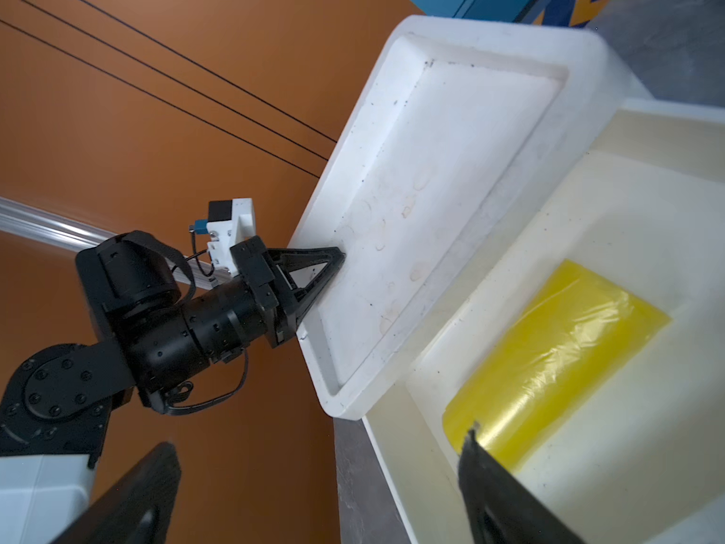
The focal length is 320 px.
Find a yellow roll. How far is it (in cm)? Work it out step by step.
Position in the image: (585, 325)
Endpoints: (454, 447), (620, 288)
Span in the image = √((620 - 454)² + (447 - 288)²) = 230 px
Physical span ≈ 12.6 cm
Depth = focal length · physical span / span in the image = 320 · 12.6 / 230 = 17.5 cm
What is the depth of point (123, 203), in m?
0.63
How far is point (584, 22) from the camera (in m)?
0.44
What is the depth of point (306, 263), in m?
0.32
